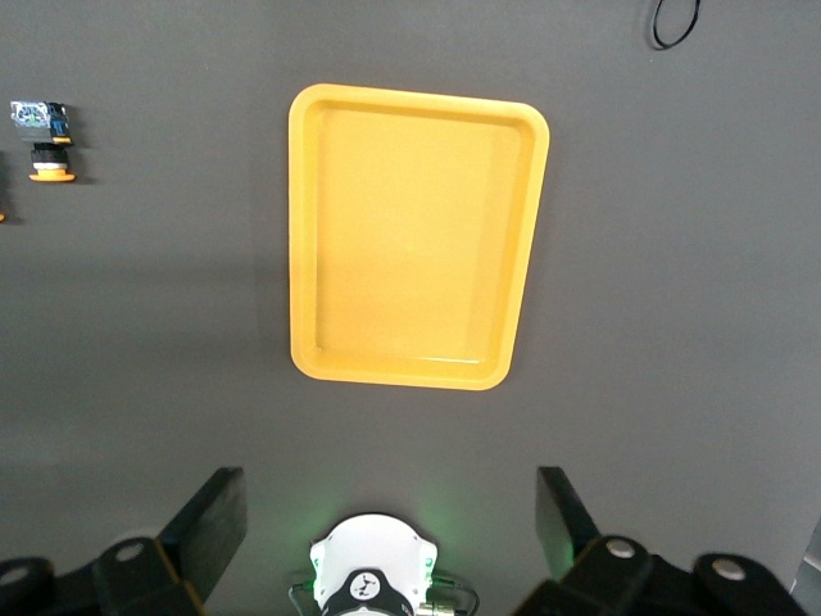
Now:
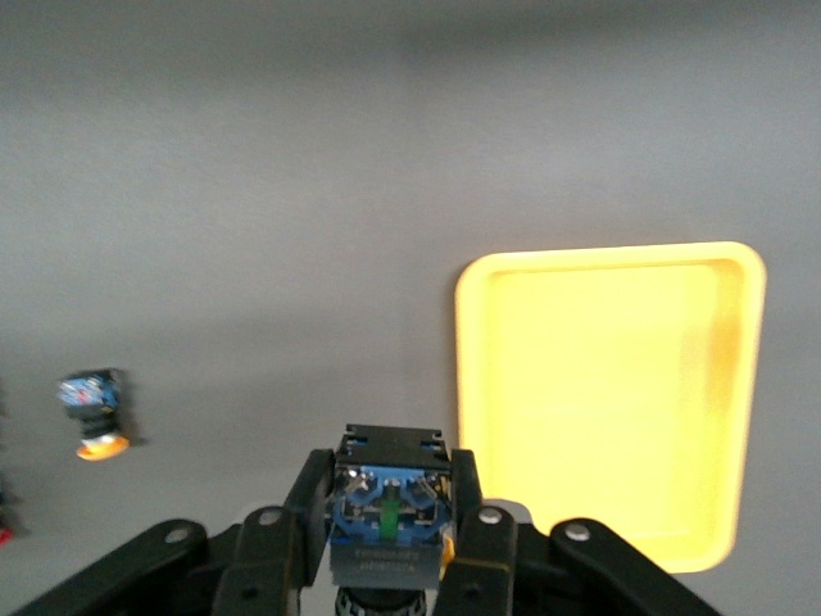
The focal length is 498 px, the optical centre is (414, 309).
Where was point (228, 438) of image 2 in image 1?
[96, 230]
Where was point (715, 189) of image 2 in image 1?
[522, 59]
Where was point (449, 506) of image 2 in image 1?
moved
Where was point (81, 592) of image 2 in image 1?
on the gripper
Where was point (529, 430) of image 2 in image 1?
[352, 256]
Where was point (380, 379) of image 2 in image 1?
[227, 193]
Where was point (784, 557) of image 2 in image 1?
[557, 394]
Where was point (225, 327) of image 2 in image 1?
[92, 127]
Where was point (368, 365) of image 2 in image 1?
[218, 179]
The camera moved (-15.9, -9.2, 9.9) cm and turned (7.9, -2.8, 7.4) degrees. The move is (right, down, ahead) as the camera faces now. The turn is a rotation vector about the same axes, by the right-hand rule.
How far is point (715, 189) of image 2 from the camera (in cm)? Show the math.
In image 1: (522, 59)
Lens distortion: small
With the camera's turn undone = (522, 59) rotated by (-7.9, 2.8, -7.4) degrees = (513, 125)
Disparity in x = 513 − 715 = -202 px
Pixels from centre = 513 − 414 = 99 px
Depth = (focal length × move right − pixels from centre × move ahead) / disparity = (498 × (-15.9) − 99 × 9.9) / (-202) = (-7918.2 − 980.1) / (-202) = -8898.3 / (-202) = 44.1 cm
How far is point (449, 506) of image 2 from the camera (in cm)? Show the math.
In image 1: it moved, so can't triangulate
Depth by eye ≈ 14.4 cm
